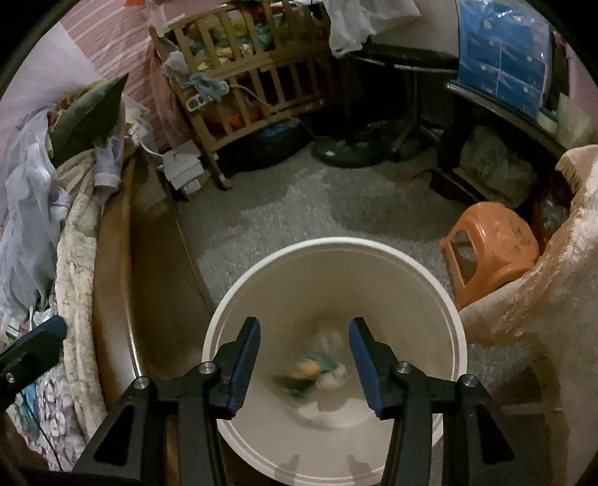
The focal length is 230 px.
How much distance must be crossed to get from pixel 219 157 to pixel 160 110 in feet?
2.027

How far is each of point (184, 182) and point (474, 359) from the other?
1.272 metres

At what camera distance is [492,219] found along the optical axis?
42.3cm

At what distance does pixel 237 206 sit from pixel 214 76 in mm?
556

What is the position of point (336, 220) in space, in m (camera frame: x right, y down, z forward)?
(0.120, -0.151, 0.765)

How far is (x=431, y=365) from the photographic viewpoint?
22.0 centimetres

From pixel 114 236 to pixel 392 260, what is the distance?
368 mm

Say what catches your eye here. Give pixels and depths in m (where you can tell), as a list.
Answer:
- grey speckled floor (299, 209): 0.824 m
- orange plastic stool (489, 246): 0.395 m
- wooden slatted crib (261, 67)
- round white plastic bin (458, 336): 0.175 m
- pale fringed blanket (542, 299)

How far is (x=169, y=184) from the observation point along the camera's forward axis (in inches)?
36.22

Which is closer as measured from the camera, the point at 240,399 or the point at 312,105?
the point at 240,399

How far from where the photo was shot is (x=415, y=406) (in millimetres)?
54

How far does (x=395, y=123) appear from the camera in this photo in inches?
36.27

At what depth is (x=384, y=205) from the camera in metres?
0.763

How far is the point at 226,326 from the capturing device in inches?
9.33

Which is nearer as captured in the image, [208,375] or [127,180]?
[208,375]

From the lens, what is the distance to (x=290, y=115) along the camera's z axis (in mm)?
885

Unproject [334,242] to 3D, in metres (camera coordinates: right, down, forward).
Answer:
(0.038, -0.025, 0.260)

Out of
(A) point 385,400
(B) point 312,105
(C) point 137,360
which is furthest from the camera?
(B) point 312,105
